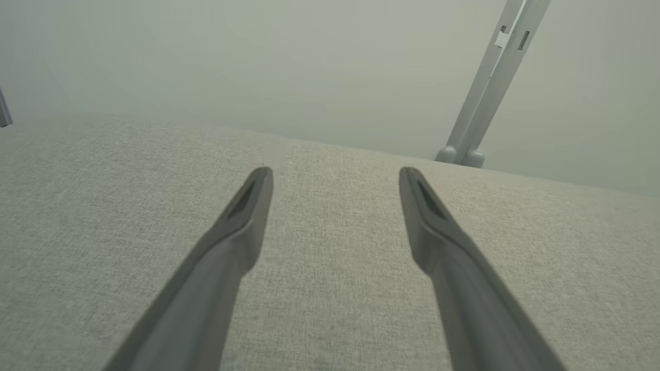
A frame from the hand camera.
What's the distance from my viewpoint to the spot at [33, 102]? I need it in centimetres. Use a full sentence. The spot at [33, 102] lies at roughly 63.0 cm from the camera.
is the spot at [338, 50] closer than 45 cm to the camera No.
Depth of the spot at [196, 95] from the viewer? I need it in centimetres. Use a full sentence. The depth of the spot at [196, 95] is 62.4 cm.
What distance separates the spot at [338, 50] from the spot at [61, 353]? I need it in centimetres. Use a full sentence. The estimated distance from the spot at [61, 353] to the spot at [338, 50] is 55.9 cm.
How much distance separates the camera from the spot at [642, 370]? I need it in centimetres. Use a full sentence. The spot at [642, 370] appears at a camera distance of 18.8 cm.
